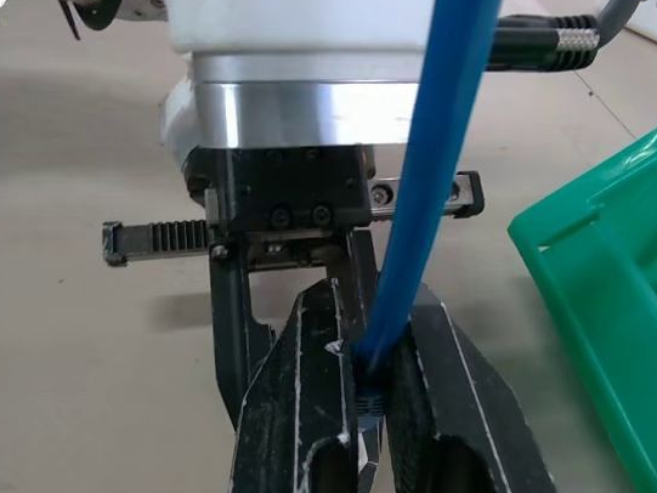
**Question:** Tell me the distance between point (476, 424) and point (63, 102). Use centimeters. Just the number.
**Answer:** 24.8

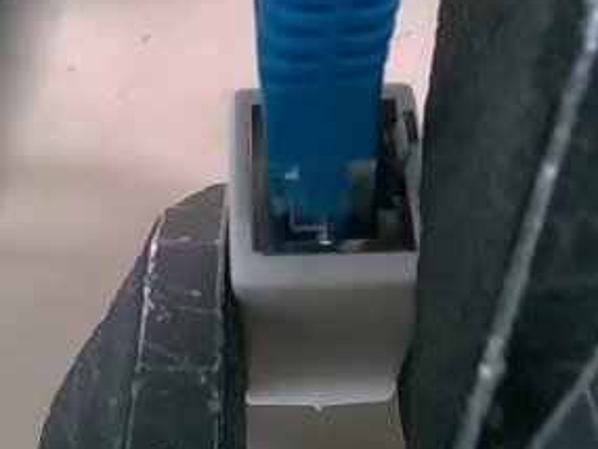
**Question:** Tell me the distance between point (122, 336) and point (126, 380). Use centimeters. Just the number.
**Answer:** 0.5

